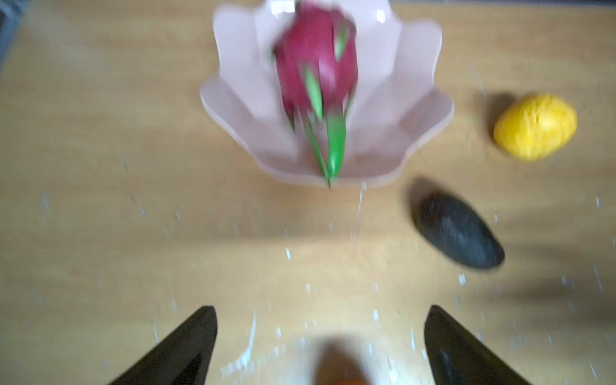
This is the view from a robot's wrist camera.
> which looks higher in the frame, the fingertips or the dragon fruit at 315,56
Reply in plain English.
The dragon fruit at 315,56 is higher in the frame.
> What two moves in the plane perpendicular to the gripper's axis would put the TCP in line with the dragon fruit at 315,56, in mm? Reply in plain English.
Move the gripper 2mm to the right and 102mm up.
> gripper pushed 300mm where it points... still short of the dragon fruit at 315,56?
No.
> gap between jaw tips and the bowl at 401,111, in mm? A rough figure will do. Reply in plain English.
That's about 209mm.
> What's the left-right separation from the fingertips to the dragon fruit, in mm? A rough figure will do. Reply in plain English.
My estimate is 2mm to the right.
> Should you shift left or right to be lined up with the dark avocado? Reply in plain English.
right
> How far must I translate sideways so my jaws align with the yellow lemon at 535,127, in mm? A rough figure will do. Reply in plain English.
235mm to the right, more or less.
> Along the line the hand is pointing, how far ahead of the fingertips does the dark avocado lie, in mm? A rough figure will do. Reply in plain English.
102mm from the fingertips.
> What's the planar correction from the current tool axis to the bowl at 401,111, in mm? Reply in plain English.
Aligning the claw with the bowl at 401,111 in the end effector's frame takes 93mm to the right and 58mm up.
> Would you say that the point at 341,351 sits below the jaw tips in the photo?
Yes.
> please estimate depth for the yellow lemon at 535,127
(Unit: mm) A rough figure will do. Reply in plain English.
About 226mm from the camera.
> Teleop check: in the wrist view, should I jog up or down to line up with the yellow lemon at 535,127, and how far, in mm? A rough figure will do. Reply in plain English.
Offset is 44mm up.
